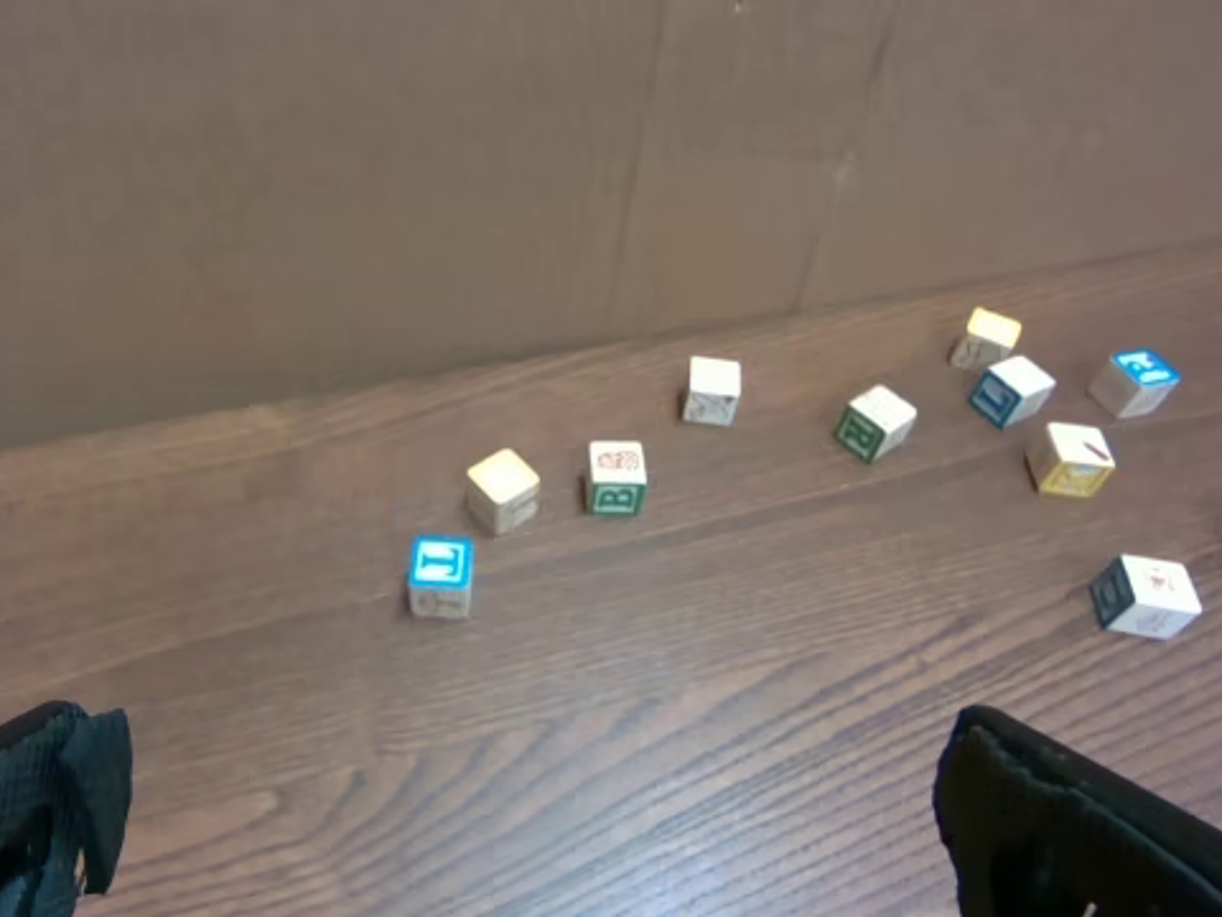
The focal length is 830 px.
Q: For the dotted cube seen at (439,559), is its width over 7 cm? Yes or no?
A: no
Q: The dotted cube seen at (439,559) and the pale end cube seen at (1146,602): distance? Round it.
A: about 36 cm
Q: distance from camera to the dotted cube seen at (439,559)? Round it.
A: about 42 cm
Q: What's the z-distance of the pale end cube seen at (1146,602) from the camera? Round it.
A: about 41 cm
